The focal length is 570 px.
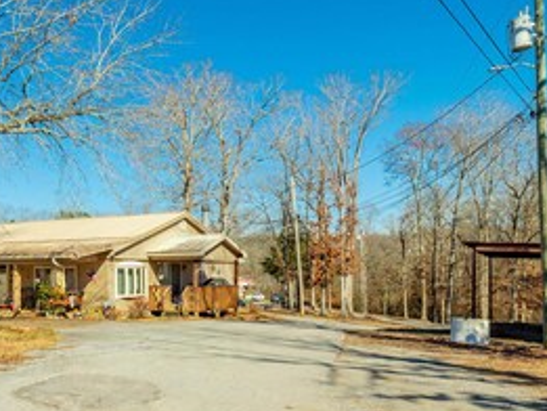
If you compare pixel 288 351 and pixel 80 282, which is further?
pixel 80 282

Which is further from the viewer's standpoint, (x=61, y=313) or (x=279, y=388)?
(x=61, y=313)

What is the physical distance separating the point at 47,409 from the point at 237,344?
7.69 meters

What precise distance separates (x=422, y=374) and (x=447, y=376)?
0.38 m

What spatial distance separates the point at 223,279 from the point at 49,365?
15.8m

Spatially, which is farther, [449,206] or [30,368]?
[449,206]

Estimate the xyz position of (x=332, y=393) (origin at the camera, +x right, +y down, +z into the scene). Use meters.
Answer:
(0.76, 2.69, 8.34)

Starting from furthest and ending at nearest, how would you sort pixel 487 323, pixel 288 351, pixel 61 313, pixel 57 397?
pixel 61 313 → pixel 487 323 → pixel 288 351 → pixel 57 397

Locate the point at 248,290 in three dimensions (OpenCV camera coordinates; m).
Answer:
(-2.07, 6.29, 41.88)

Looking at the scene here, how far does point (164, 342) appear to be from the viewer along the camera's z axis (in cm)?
1285

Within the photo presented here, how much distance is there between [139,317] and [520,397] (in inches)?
578

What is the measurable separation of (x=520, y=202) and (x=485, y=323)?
2673 cm

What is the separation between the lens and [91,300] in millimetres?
20590

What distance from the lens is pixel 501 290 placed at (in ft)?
124

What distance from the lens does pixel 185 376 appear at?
874 cm

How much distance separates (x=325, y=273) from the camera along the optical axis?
107 ft

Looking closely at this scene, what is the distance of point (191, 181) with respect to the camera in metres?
33.5

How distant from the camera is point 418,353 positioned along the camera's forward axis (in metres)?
13.7

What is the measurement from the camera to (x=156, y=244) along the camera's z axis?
77.3 ft

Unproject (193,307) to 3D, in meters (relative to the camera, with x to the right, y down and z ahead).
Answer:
(-3.26, 4.15, 22.69)

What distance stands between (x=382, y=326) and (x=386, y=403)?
55.5 feet

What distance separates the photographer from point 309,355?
12.4 meters

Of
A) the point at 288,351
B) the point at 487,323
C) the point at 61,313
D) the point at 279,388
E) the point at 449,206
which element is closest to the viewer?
the point at 279,388
